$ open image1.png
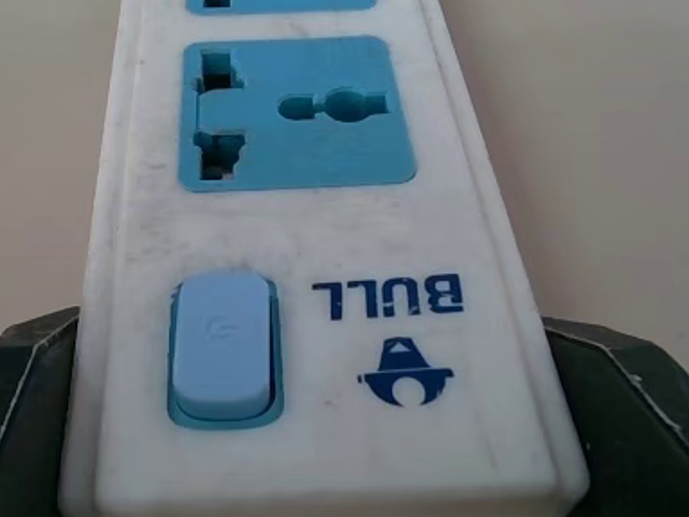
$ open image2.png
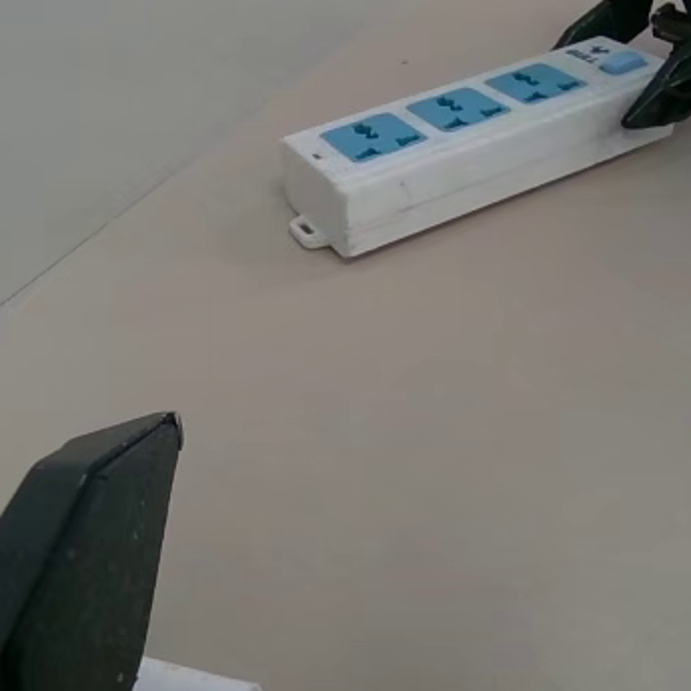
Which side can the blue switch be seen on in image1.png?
left
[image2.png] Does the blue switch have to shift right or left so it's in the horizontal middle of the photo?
left
